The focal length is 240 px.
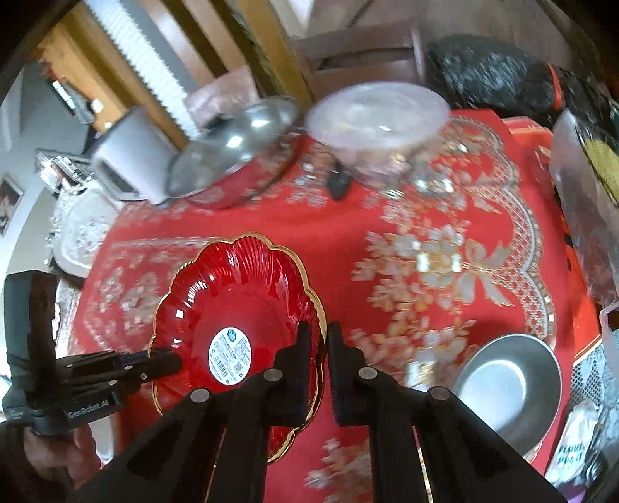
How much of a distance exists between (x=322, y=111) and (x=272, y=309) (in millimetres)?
248

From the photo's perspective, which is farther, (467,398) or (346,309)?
(346,309)

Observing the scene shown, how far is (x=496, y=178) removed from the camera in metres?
0.23

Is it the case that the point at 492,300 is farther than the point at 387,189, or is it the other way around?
the point at 387,189

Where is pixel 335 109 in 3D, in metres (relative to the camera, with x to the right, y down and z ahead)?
(0.025, -0.196, 0.252)

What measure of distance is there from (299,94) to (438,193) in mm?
786

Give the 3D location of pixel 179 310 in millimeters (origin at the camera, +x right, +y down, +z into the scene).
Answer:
(-121, 40, 186)

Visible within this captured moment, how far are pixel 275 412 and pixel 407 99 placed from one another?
0.32m

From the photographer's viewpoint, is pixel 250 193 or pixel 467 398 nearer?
pixel 467 398

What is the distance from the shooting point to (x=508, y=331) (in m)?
0.16

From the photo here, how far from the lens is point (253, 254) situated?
0.18 meters

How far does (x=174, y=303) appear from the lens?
0.606ft

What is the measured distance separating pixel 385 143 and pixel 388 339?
18.0 centimetres

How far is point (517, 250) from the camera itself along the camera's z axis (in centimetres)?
18.5

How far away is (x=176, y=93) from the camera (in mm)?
741

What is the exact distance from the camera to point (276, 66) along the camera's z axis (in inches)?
24.92

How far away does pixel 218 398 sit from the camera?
0.238ft
